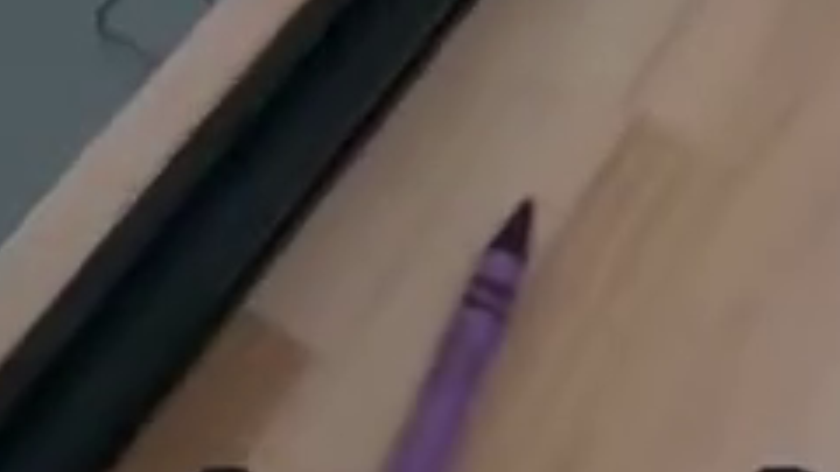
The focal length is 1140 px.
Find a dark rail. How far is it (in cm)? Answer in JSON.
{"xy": [348, 145], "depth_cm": 20.0}
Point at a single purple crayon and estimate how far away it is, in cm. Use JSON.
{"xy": [425, 442], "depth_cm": 18.4}
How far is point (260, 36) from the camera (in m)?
0.19
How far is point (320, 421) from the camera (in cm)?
18.6
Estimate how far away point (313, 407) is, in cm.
18.7
